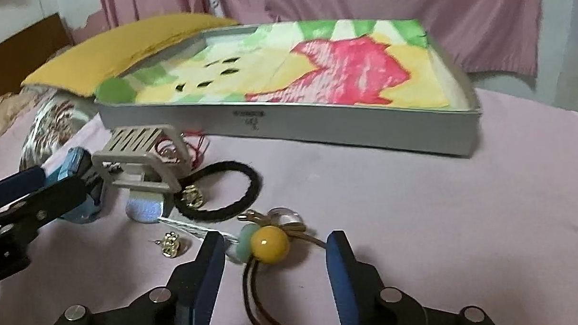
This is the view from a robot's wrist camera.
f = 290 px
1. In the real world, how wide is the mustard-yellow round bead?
Around 1.8cm across.
